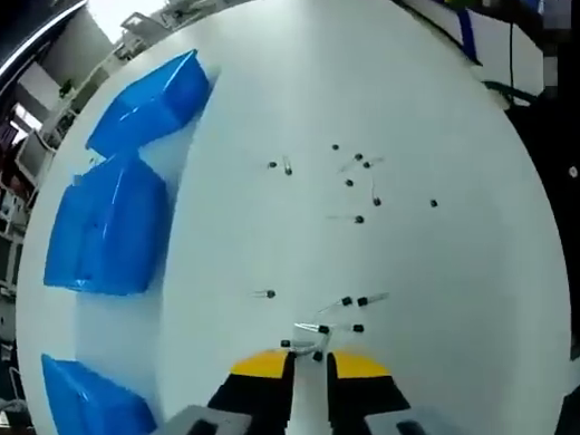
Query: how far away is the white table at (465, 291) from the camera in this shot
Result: Its depth is about 4.3 in.
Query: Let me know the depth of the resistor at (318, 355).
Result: It's roughly 4.6 in from the lens.
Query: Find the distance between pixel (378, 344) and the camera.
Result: Roughly 4.4 in from the viewpoint.
